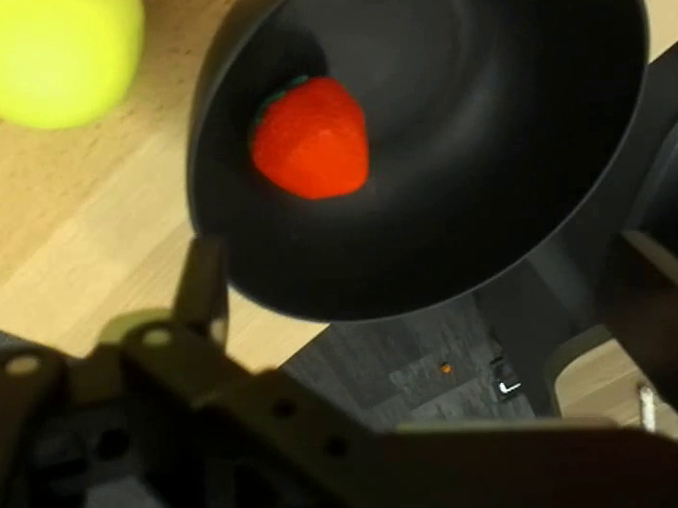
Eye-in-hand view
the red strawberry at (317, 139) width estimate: 4 cm.
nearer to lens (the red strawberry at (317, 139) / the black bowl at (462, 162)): The red strawberry.
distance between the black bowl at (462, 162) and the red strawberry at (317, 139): 10 cm.
